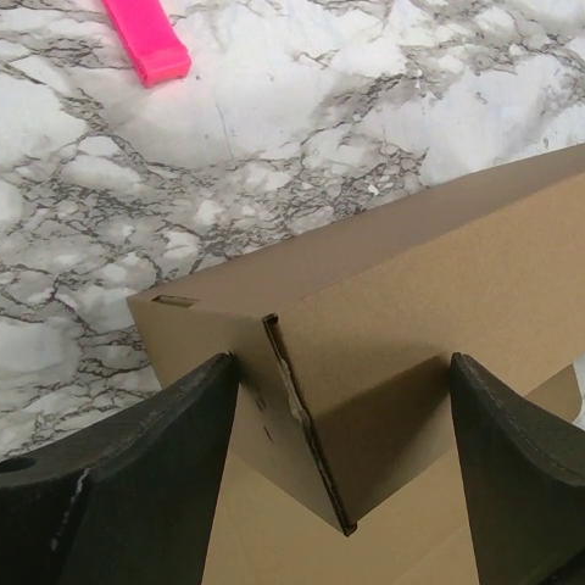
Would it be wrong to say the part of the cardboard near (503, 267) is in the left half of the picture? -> yes
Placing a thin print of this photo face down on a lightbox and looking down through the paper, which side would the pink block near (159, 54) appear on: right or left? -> right
